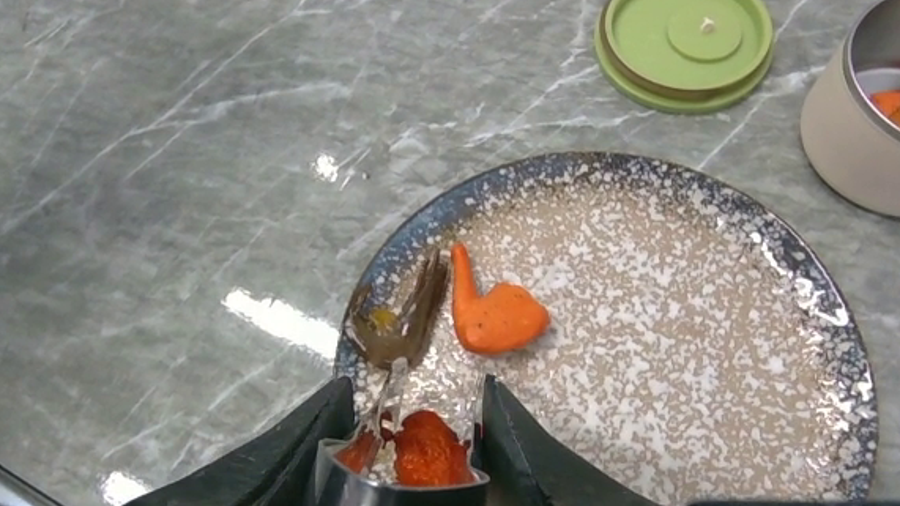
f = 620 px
Relative to the green lid, does the gripper go away from or toward it when sliding slightly right in the camera's view?
1) away from
2) toward
=> 2
Between the green lid and the image centre, which has the smaller pixel x-coordinate, the object or the centre?
1) the centre
2) the object
=> 1
If the centre marker had to be moved to sit on the plate near [700, 366], should the marker go right or left?
1) right
2) left
=> 1
